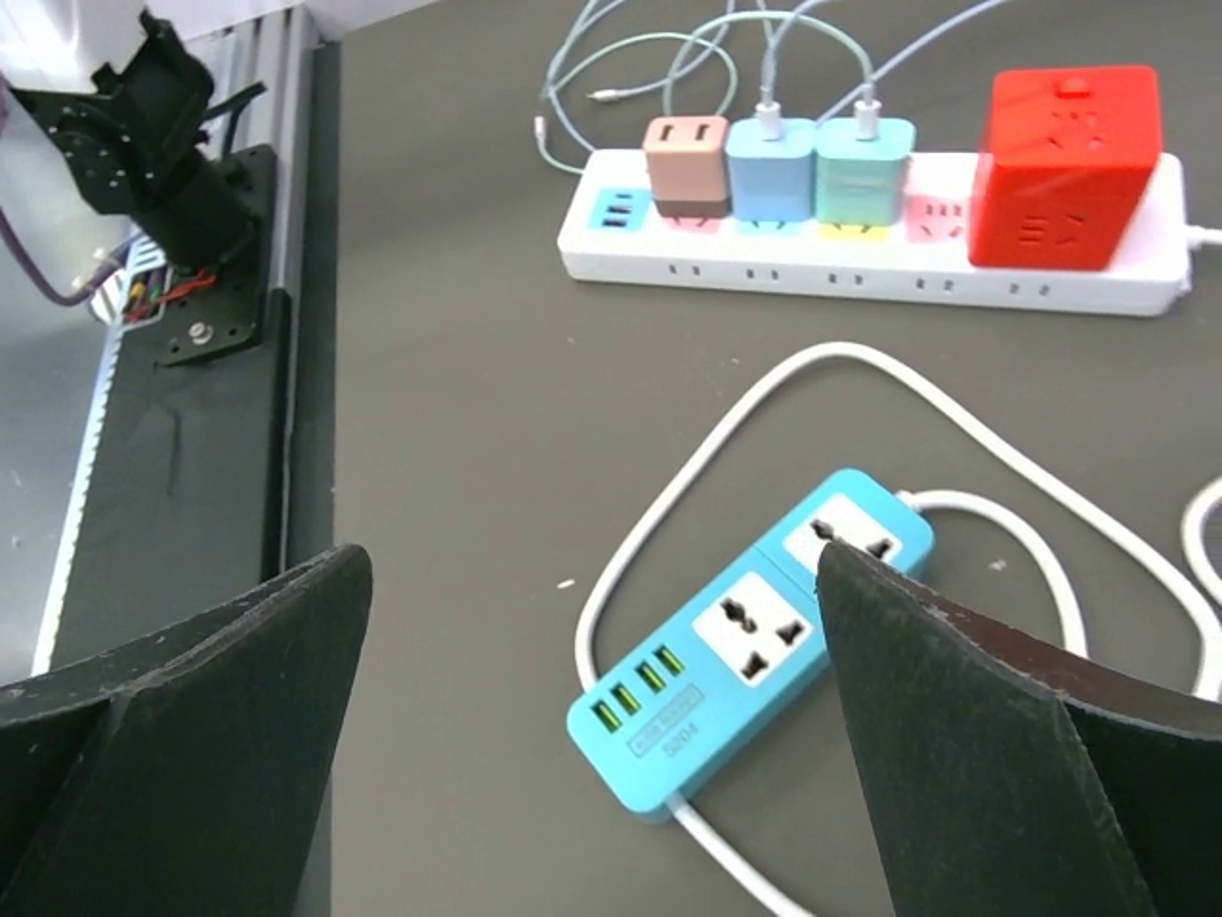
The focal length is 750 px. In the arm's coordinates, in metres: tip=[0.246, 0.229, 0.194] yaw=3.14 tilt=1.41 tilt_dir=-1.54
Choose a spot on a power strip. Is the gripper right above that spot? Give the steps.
Power strip: pixel (659, 725)
Where the gripper would land: (673, 721)
Gap right in the picture ≈ -0.005 m
Gap up in the picture ≈ -0.001 m
Picture right, in the arm's axes = (cos(yaw), sin(yaw)) = (cos(3.14), sin(3.14)) = (-1.000, 0.002)
Picture up, in the arm's axes = (-sin(yaw), cos(yaw)) = (-0.002, -1.000)
Move = gap right × picture right + gap up × picture up = -0.005 × (-1.000, 0.002) + (-0.001) × (-0.002, -1.000) = (0.005, 0.001) m
Target = tip + move = (0.246, 0.229) + (0.005, 0.001) = (0.251, 0.230) m
Length of the move = √(0.005² + 0.001²) = 0.005 m
Lined up (within 0.02 m)? 0.005 < 0.02, so yes
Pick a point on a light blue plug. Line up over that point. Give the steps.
Light blue plug: pixel (860, 172)
Where the gripper would land: (673, 721)
Gap right in the picture ≈ 0.104 m
Gap up in the picture ≈ 0.235 m
Picture right, in the arm's axes = (cos(yaw), sin(yaw)) = (cos(3.14), sin(3.14)) = (-1.000, 0.002)
Picture up, in the arm's axes = (-sin(yaw), cos(yaw)) = (-0.002, -1.000)
Move = gap right × picture right + gap up × picture up = 0.104 × (-1.000, 0.002) + 0.235 × (-0.002, -1.000) = (-0.104, -0.235) m
Target = tip + move = (0.246, 0.229) + (-0.104, -0.235) = (0.142, -0.006) m
Length of the move = √((-0.104)² + (-0.235)²) = 0.257 m
Lined up before moving (within 0.02 m)? 0.257 ≥ 0.02, so no
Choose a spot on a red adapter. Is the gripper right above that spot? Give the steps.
Red adapter: pixel (1072, 148)
Where the gripper would land: (673, 721)
Gap right in the picture ≈ 0.177 m
Gap up in the picture ≈ 0.198 m
Picture right, in the arm's axes = (cos(yaw), sin(yaw)) = (cos(3.14), sin(3.14)) = (-1.000, 0.002)
Picture up, in the arm's axes = (-sin(yaw), cos(yaw)) = (-0.002, -1.000)
Move = gap right × picture right + gap up × picture up = 0.177 × (-1.000, 0.002) + 0.198 × (-0.002, -1.000) = (-0.177, -0.198) m
Target = tip + move = (0.246, 0.229) + (-0.177, -0.198) = (0.069, 0.031) m
Length of the move = √((-0.177)² + (-0.198)²) = 0.266 m
Lined up (within 0.02 m)? 0.266 ≥ 0.02, so no
